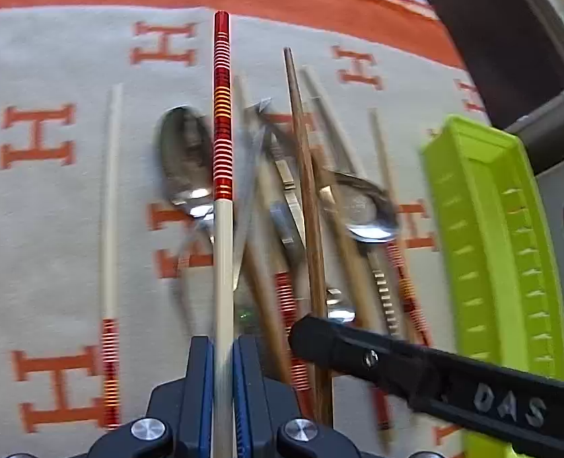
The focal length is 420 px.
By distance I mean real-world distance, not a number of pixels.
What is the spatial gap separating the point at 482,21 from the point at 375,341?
0.834 meters

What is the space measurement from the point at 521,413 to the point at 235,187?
21.0 cm

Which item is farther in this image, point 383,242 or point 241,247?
point 383,242

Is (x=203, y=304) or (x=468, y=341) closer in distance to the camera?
(x=203, y=304)

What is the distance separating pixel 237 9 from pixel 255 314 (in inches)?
9.86

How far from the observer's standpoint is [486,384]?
3.59 inches

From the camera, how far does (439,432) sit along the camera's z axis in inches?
10.66

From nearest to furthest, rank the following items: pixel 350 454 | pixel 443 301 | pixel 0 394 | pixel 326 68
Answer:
pixel 350 454 < pixel 0 394 < pixel 443 301 < pixel 326 68

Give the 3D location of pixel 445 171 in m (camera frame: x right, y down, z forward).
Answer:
(0.137, -0.047, 0.323)

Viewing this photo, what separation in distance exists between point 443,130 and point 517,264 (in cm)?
15.5

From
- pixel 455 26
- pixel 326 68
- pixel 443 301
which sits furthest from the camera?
pixel 455 26

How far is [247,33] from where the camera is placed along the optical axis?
31.0cm

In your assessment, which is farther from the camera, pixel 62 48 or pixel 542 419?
pixel 62 48

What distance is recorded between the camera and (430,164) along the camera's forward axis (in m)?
0.342

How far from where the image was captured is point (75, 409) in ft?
0.584

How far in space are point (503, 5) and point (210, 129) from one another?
29.32 inches

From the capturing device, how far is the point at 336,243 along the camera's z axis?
28.0 centimetres

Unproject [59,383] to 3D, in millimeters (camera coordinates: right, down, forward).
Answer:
(-112, 79, 179)

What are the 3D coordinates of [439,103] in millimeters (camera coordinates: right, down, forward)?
(166, -129, 395)

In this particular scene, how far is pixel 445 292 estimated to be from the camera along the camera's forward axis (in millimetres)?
313

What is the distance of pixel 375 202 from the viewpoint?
28.5cm

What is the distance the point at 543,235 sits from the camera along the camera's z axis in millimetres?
338

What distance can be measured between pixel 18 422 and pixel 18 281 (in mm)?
76
